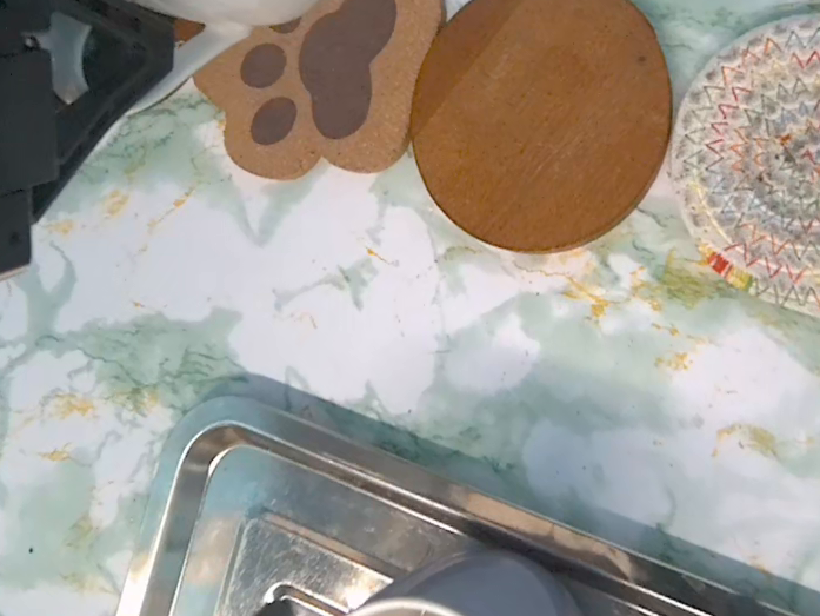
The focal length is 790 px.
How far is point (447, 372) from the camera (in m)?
0.33
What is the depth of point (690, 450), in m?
0.29
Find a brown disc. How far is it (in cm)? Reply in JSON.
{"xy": [539, 107], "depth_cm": 32.3}
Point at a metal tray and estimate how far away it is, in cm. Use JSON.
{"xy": [295, 515], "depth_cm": 33.3}
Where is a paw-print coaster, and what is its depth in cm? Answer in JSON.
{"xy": [312, 87], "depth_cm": 36.2}
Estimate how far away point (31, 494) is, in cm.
37.5
